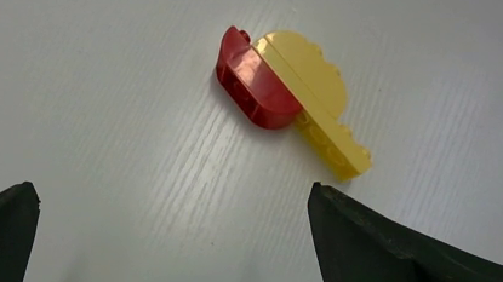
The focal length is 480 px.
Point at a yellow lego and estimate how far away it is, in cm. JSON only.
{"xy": [310, 78], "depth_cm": 26.5}
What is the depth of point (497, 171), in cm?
28.8
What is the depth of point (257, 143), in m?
0.288
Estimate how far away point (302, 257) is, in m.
0.271
